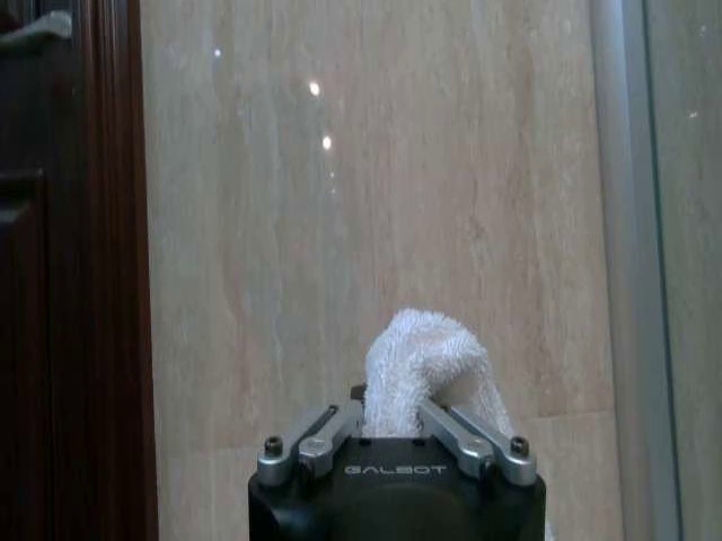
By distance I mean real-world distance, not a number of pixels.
**What's the straight distance from the point at [279, 102] over to the point at [501, 116]? Tell me briefly.**
Best guess: 0.233 m.

**How much distance separates the camera from the towel located at [423, 367]? Tell me briefly.**
Roughly 0.168 m.

**Which is the far one, the point at [147, 173] or the point at [54, 51]? Tell me briefly.**
The point at [54, 51].

